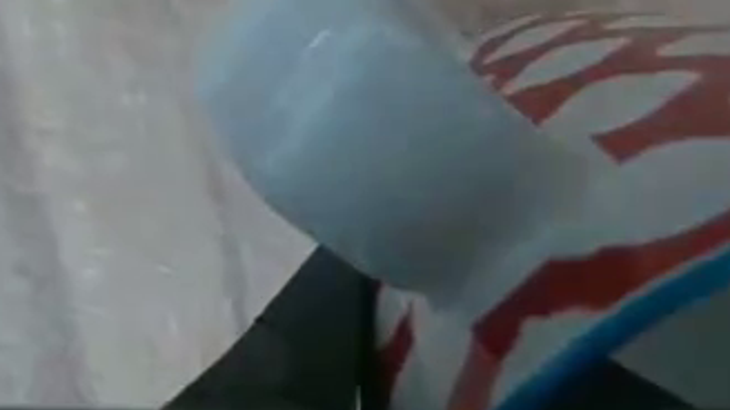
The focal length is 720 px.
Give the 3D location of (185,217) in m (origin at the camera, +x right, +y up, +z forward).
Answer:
(-0.041, -0.003, 0.163)

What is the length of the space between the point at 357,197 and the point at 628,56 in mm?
49

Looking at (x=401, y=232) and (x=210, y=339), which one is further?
(x=210, y=339)

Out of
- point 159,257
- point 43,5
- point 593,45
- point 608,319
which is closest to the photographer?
point 608,319

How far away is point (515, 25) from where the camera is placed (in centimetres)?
14.3

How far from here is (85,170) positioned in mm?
156

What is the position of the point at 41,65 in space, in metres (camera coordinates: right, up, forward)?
(-0.069, 0.029, 0.145)

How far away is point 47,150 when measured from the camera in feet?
0.504

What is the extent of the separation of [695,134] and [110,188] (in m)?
0.126

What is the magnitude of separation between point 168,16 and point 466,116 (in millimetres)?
100

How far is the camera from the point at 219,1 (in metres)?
0.141

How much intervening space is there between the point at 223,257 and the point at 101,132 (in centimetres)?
4.0

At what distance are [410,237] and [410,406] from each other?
16mm

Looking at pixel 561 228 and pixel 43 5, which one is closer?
pixel 561 228

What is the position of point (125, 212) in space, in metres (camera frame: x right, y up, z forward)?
(-0.055, -0.002, 0.161)

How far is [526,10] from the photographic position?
14.6cm

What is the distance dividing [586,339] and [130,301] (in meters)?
0.137

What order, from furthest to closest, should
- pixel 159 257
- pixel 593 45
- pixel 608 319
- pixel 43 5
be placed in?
1. pixel 159 257
2. pixel 43 5
3. pixel 593 45
4. pixel 608 319

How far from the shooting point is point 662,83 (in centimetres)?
8.0

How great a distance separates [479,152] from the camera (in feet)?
0.203

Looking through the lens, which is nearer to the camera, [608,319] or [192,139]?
[608,319]

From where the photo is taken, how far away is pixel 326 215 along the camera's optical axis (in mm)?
62

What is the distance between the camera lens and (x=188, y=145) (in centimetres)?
15.5
